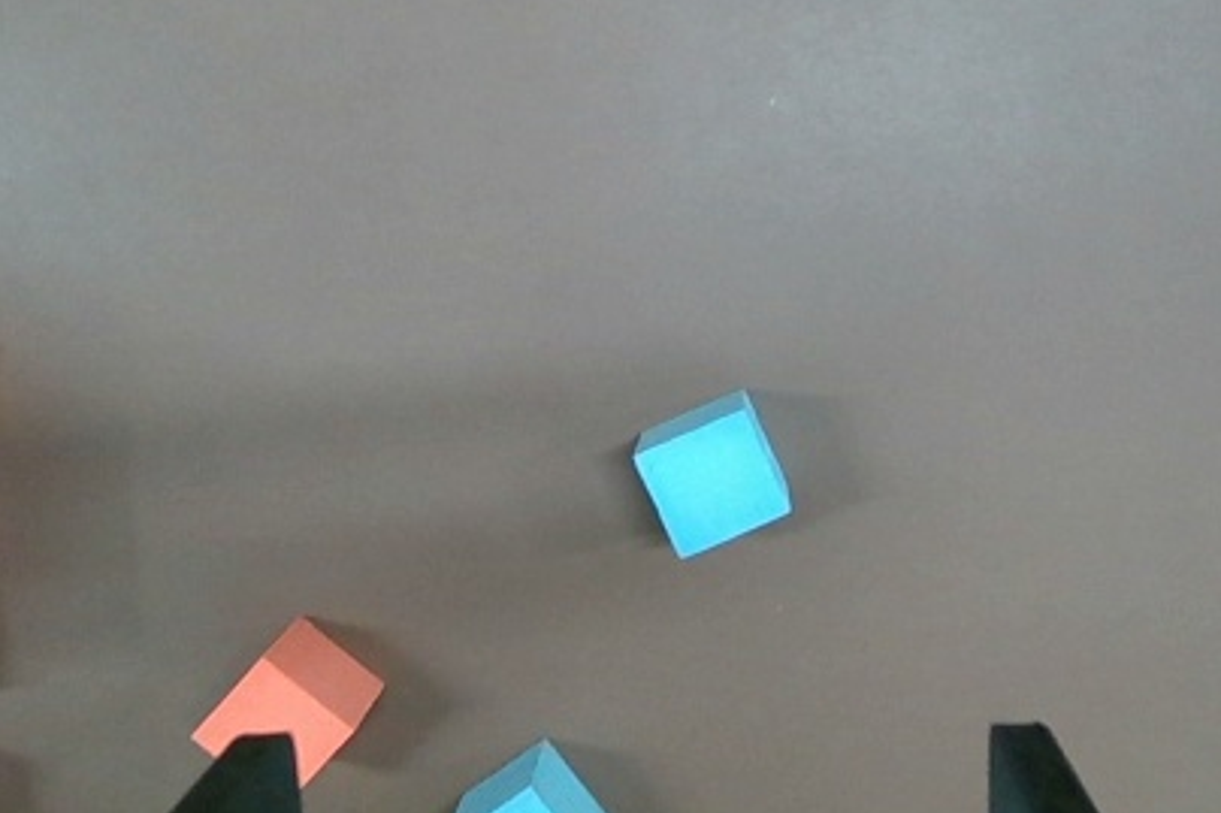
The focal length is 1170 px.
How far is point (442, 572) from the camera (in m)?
0.648
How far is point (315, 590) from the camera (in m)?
0.649
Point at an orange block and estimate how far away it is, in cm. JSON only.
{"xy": [306, 690], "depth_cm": 60.0}
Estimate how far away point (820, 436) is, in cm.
63.7
